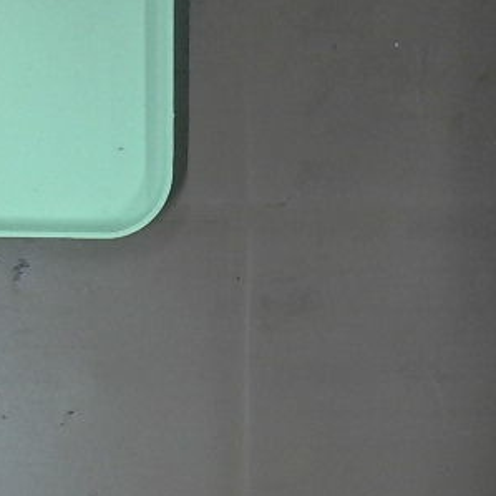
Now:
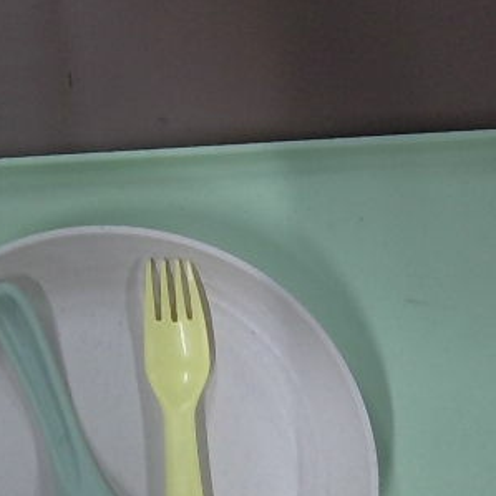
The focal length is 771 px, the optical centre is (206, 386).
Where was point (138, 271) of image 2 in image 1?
out of view
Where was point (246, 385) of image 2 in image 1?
out of view
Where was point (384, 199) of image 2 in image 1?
out of view
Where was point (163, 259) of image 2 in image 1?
out of view
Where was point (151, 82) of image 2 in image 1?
out of view
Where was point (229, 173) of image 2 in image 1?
out of view
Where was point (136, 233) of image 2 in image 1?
out of view
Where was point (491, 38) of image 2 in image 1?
out of view
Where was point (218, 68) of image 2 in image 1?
out of view
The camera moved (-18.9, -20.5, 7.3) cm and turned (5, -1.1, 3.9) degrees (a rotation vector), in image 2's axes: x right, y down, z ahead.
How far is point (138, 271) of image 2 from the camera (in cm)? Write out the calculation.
In image 1: out of view, so can't triangulate
Depth: about 30.1 cm
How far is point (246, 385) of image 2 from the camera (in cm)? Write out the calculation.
In image 1: out of view, so can't triangulate
Depth: about 31.1 cm
